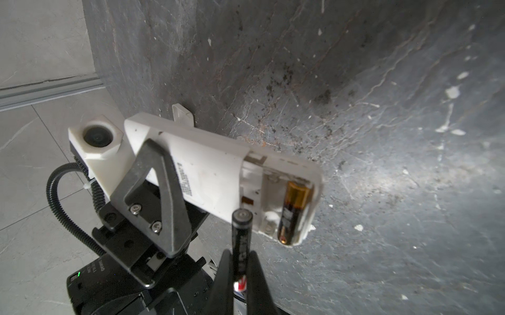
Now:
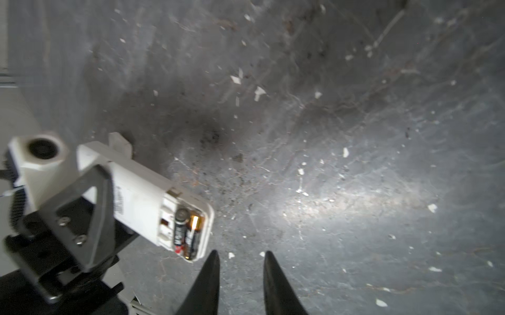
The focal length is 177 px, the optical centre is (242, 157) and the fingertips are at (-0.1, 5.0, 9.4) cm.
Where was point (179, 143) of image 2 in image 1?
[241, 99]
